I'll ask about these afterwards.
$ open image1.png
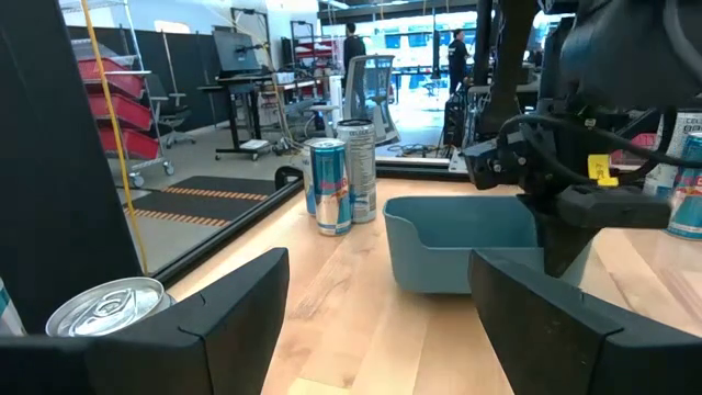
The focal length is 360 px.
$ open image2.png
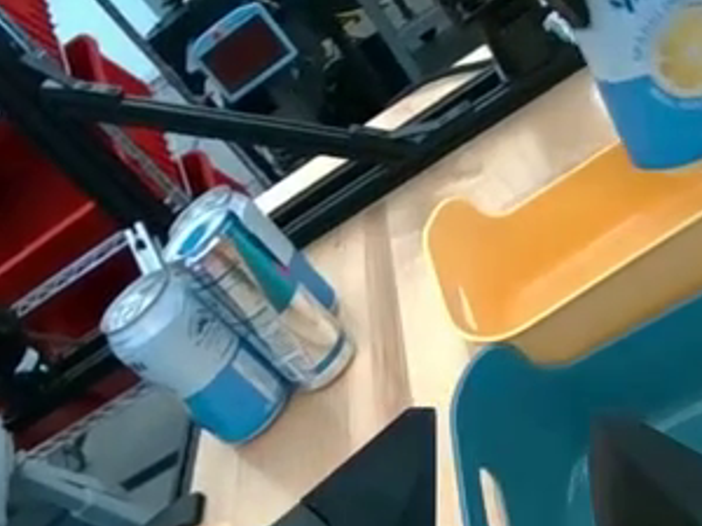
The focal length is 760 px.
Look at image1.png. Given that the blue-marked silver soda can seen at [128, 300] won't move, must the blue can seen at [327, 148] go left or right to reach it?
Left
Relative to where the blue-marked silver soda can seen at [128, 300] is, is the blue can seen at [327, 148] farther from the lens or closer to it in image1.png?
Farther
